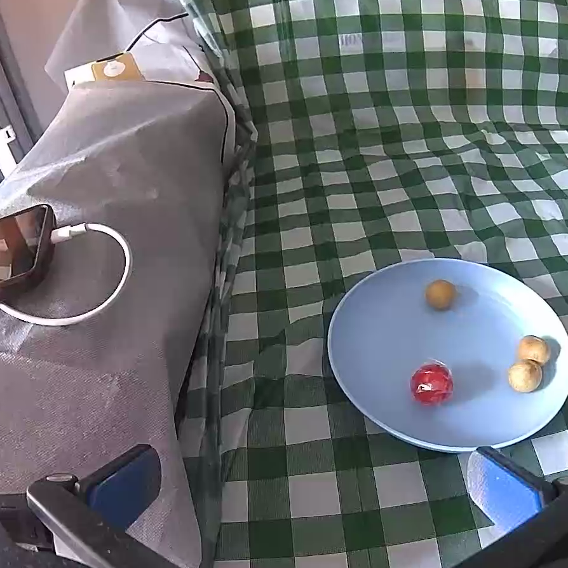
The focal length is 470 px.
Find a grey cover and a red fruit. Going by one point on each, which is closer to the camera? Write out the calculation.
Grey cover: at (46, 389), depth ~ 21.1 cm
Red fruit: at (431, 382), depth ~ 33.0 cm
Comparison: 21.1 < 33.0
Answer: grey cover
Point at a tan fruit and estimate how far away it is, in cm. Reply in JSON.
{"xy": [439, 295], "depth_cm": 40.4}
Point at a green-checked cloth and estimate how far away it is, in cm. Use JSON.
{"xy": [459, 135], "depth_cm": 61.0}
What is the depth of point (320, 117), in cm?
61.1
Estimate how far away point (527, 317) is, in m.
0.383
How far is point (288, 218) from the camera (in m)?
0.525
